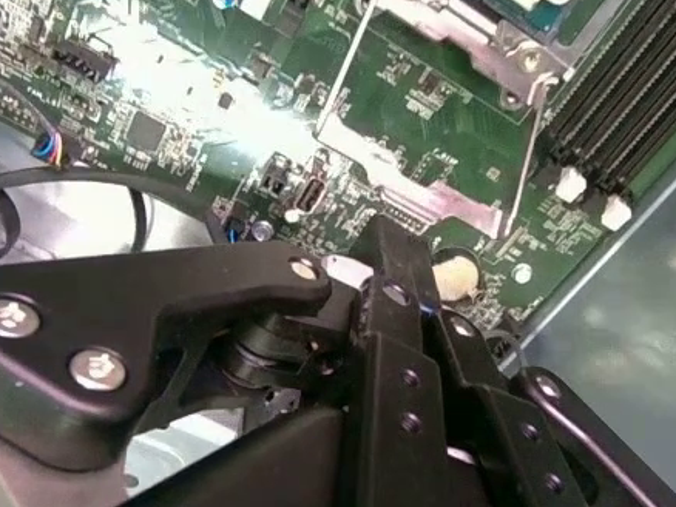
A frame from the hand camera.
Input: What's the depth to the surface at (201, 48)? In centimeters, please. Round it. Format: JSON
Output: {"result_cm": 20}
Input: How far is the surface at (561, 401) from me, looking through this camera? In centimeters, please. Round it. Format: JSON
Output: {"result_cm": 12}
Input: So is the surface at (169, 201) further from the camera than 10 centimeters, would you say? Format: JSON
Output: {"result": true}
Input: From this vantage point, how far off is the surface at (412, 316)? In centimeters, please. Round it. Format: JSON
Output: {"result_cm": 12}
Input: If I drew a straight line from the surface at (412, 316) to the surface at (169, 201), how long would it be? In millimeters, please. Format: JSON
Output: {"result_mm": 132}
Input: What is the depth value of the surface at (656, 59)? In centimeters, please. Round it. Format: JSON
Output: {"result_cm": 20}
